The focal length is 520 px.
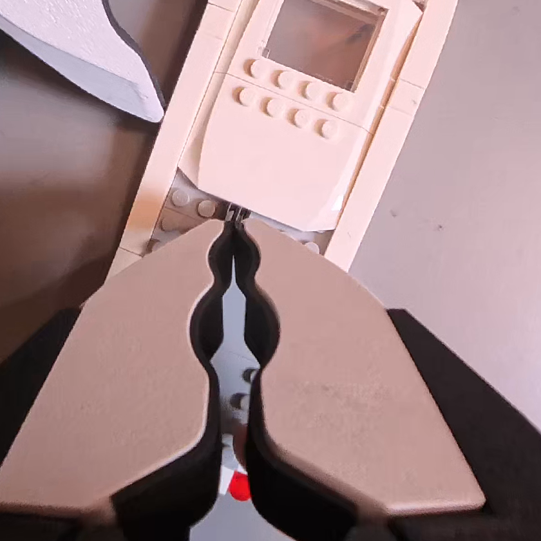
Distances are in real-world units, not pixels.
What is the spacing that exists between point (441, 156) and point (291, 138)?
0.155 ft

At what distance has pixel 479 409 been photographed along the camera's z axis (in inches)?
3.12

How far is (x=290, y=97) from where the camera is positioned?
5.72 inches

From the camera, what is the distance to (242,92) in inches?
5.62

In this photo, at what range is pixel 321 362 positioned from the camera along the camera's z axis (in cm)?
8.5

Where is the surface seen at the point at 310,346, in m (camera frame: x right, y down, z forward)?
(0.006, 0.013, 0.088)

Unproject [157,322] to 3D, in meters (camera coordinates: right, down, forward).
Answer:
(-0.020, 0.009, 0.091)

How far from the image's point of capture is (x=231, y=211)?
150mm

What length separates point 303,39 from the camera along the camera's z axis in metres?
0.151

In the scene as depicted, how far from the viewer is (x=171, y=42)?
6.01 inches

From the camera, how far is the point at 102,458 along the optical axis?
0.068 m

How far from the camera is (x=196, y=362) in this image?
84 mm

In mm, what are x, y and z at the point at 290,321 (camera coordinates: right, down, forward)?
(3, 9, 93)
